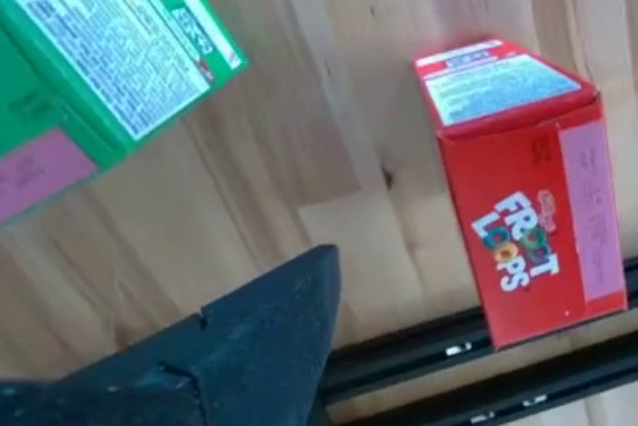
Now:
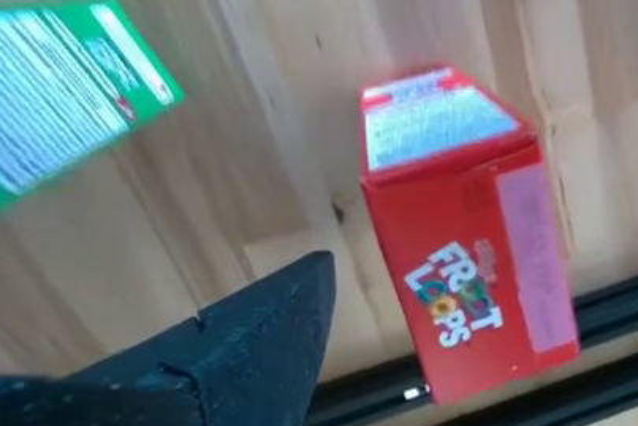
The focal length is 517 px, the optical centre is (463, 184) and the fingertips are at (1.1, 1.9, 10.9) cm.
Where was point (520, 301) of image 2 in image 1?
[576, 249]
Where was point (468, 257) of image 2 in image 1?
[530, 207]
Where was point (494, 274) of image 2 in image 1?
[554, 224]
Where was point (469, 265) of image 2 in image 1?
[531, 214]
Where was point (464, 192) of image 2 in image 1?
[531, 146]
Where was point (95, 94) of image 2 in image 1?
[183, 57]
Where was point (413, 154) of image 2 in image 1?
[483, 111]
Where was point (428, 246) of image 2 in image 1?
[495, 195]
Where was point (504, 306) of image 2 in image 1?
[561, 254]
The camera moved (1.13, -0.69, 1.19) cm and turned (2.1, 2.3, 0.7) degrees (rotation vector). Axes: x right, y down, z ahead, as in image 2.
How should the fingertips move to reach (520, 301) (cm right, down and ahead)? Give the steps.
Same point in image 1: (576, 249)
Lens distortion: small
Without the rotation = (576, 249) rotated by (-2.1, -2.3, -0.7) degrees = (556, 266)
Disparity in x = 556 - 520 = 36 px
Pixels from centre = 556 - 463 = 93 px
Depth = (focal length * move right - pixels from centre * move ahead) / disparity = (517 * 1.13 - 93 * 1.19) / 36 = (584.21 - 110.67) / 36 = 473.54 / 36 = 13.2 cm
Right of the camera = (x - centre x) * depth / focal length = (520 - 463) * 13.2 / 517 = 1.5 cm
Down from the camera = (y - centre y) * depth / focal length = (301 - 184) * 13.2 / 517 = 3.0 cm
Offset = (right, down, depth) - fingertips = (1.5, 3.0, 13.2) - (1.1, 1.9, 10.9) = (0.4, 1.1, 2.3) cm
Between the fingers? no
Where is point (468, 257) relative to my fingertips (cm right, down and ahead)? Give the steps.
Same point in image 1: (530, 207)
Lens distortion: small
Without the rotation = (530, 207) rotated by (-2.1, -2.3, -0.7) degrees = (510, 225)
Disparity in x = 510 - 468 = 42 px
Pixels from centre = 510 - 463 = 47 px
Depth = (focal length * move right - pixels from centre * move ahead) / disparity = (517 * 1.13 - 47 * 1.19) / 42 = (584.21 - 55.93) / 42 = 528.28 / 42 = 12.6 cm
Right of the camera = (x - centre x) * depth / focal length = (468 - 463) * 12.6 / 517 = 0.1 cm
Down from the camera = (y - centre y) * depth / focal length = (257 - 184) * 12.6 / 517 = 1.8 cm
Offset = (right, down, depth) - fingertips = (0.1, 1.8, 12.6) - (1.1, 1.9, 10.9) = (-1.0, -0.1, 1.7) cm
Between the fingers? no
